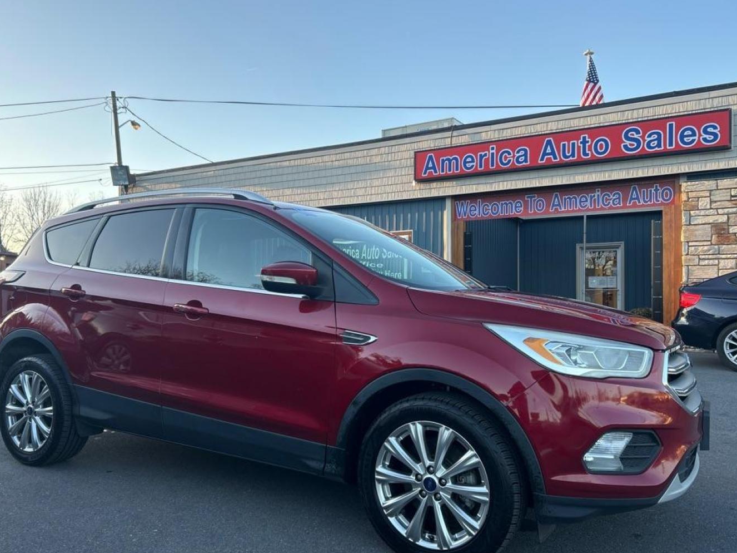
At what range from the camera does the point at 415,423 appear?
2735 millimetres

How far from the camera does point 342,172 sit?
1447 cm

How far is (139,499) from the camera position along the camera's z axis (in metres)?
3.53

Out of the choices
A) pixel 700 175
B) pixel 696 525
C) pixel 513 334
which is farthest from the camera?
pixel 700 175

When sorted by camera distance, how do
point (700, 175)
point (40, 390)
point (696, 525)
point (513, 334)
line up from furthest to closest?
point (700, 175), point (40, 390), point (696, 525), point (513, 334)

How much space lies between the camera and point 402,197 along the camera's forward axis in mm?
13668

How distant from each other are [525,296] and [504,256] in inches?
452

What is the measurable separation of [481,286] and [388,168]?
10.4 meters

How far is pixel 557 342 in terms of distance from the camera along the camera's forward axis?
258 centimetres

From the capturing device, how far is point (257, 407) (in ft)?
10.4

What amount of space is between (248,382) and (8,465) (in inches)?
87.3

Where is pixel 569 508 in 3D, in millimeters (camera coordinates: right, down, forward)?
(822, 947, 2490)

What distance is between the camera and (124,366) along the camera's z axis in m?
3.67

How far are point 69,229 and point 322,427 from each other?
2.65 metres

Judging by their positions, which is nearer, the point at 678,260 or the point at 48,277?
the point at 48,277

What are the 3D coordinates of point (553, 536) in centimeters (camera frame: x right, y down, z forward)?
(94, 131, 307)

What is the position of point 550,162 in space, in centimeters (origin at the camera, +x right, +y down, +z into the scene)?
(349, -218, 1172)

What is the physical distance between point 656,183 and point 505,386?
999 cm

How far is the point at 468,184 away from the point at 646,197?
3406 mm

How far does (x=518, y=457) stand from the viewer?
2.59 m

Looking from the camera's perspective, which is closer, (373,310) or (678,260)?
(373,310)

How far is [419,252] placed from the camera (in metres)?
4.04

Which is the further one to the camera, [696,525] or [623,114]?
[623,114]
